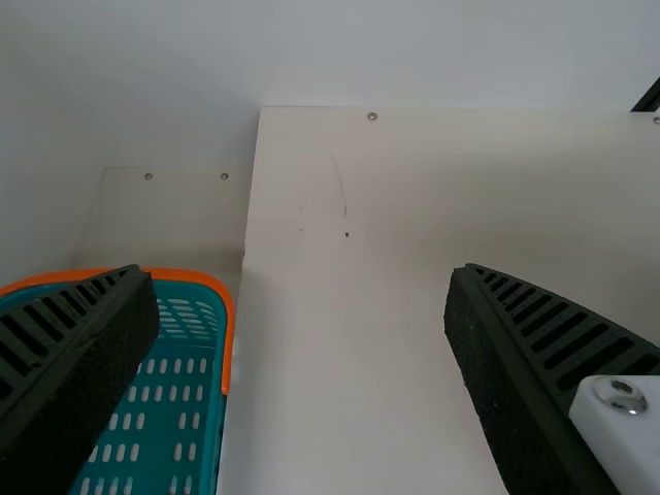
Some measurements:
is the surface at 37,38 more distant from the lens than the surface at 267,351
yes
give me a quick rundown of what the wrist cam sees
Two black ribbed gripper fingers frame a mostly bare white surface with a few small marks on it. A teal slotted basket with an orange rim sits at the lower left, partly hidden by the left finger. A few screws are visible along the panel edges.
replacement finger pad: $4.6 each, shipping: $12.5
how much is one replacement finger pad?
One replacement finger pad is $4.6.
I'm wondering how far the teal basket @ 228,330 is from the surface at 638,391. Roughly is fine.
approximately 0.36 m
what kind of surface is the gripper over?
It's over a plain white panel with screws near its edge.
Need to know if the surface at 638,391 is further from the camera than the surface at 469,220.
no
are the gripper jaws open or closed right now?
open, holding nothing
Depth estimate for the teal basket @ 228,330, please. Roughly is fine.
approximately 0.39 m
